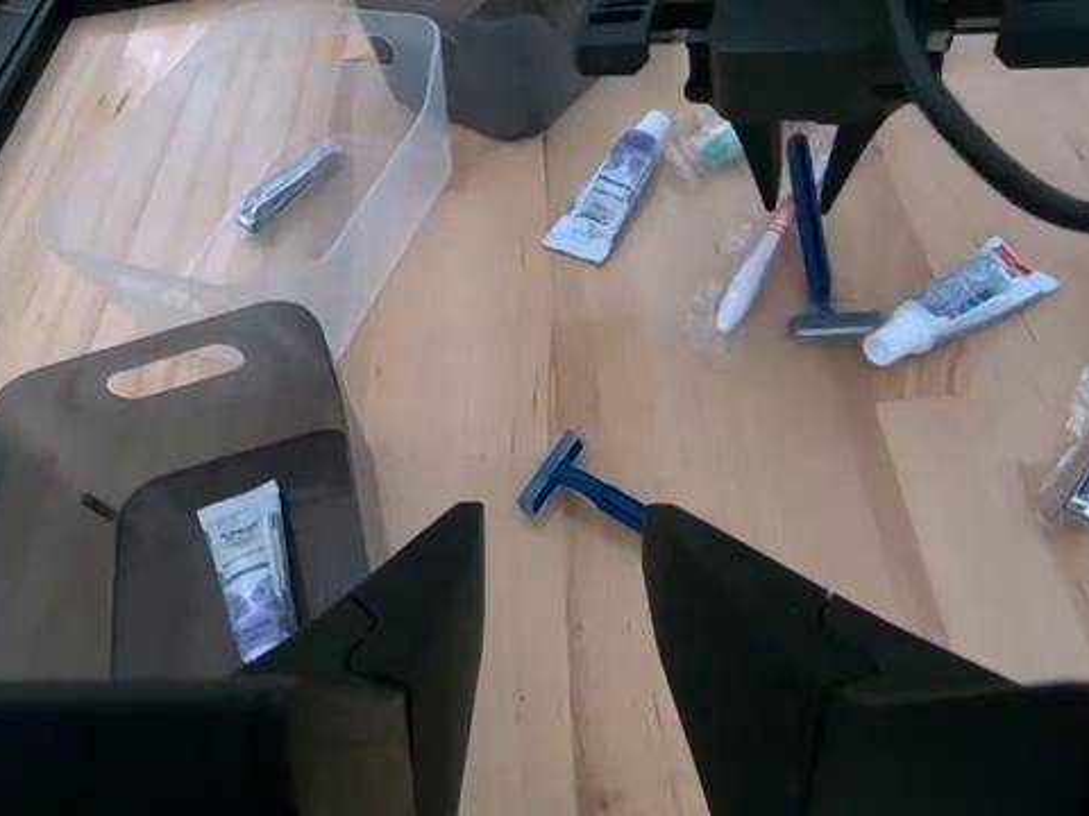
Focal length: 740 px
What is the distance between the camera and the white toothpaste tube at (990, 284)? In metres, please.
0.332

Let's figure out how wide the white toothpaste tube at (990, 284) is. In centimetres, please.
2.7

